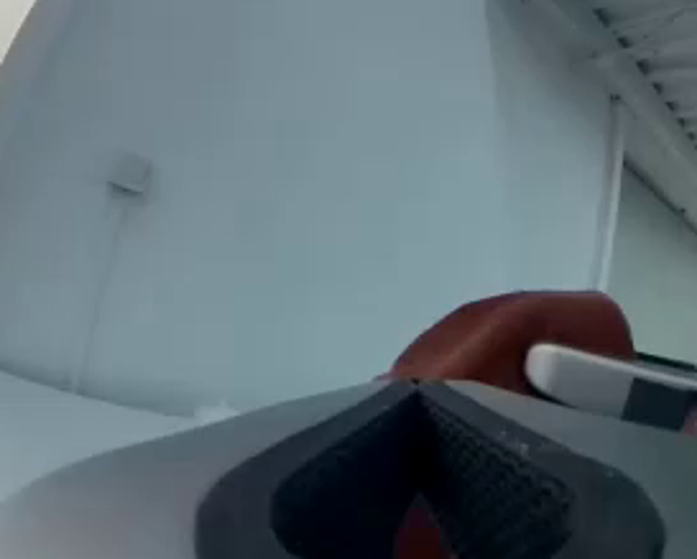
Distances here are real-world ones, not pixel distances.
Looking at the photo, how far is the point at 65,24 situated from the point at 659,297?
4046 mm

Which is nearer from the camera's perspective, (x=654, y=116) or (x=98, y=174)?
(x=98, y=174)

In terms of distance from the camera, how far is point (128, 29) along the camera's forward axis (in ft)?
2.444

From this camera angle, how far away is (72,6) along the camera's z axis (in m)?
0.667

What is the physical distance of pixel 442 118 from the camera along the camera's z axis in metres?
1.189

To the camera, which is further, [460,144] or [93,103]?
[460,144]

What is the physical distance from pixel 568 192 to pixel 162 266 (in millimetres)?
1663

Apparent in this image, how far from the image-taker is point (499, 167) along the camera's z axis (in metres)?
1.342

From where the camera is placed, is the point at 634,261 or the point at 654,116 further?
the point at 634,261

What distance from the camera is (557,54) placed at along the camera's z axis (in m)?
1.455

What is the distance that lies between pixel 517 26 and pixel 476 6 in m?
0.257

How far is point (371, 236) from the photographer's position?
1128 millimetres

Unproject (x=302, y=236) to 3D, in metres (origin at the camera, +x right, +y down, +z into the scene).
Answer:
(-0.124, -0.114, 1.033)

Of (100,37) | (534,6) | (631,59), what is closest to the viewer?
(100,37)

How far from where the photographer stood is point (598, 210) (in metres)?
1.754

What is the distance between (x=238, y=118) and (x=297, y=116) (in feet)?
0.521

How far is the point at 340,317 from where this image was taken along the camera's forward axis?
3.666ft

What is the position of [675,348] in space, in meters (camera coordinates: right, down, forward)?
(3.217, 0.851, 3.133)

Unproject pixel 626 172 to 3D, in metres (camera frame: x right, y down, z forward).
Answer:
(2.006, -0.710, 2.276)

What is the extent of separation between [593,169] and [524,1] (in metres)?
0.931

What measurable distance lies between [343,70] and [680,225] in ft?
12.379

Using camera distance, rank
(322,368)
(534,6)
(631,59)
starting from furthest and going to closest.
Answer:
(631,59), (534,6), (322,368)

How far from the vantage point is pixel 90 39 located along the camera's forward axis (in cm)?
71.3
